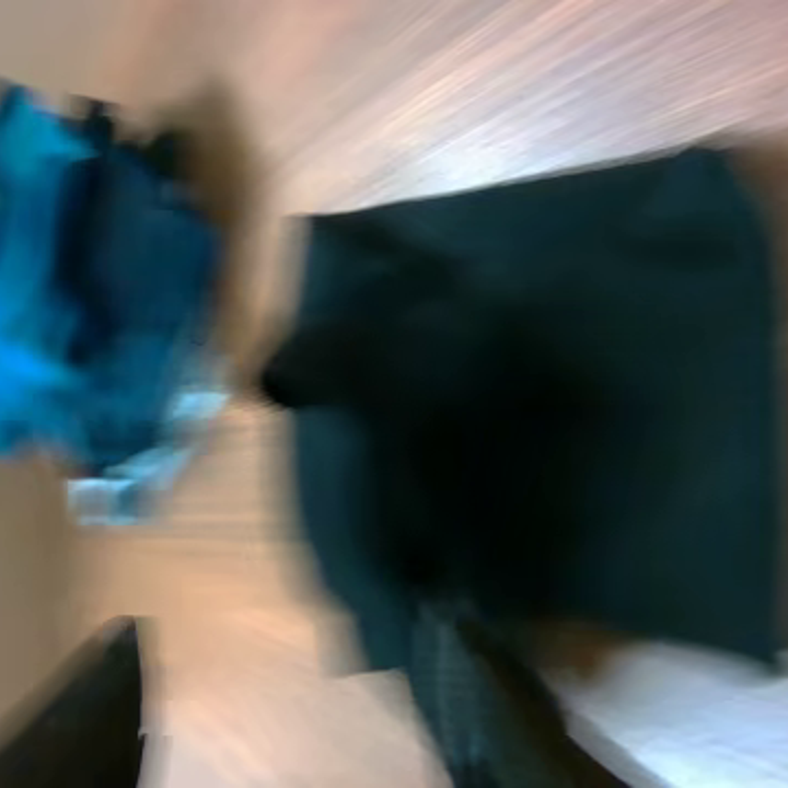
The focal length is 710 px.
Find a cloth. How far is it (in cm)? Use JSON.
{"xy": [53, 241], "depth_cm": 46.2}
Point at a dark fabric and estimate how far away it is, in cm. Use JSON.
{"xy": [519, 371], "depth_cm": 25.6}
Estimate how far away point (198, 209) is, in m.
0.522
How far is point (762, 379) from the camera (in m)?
0.199
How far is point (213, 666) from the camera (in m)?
0.552
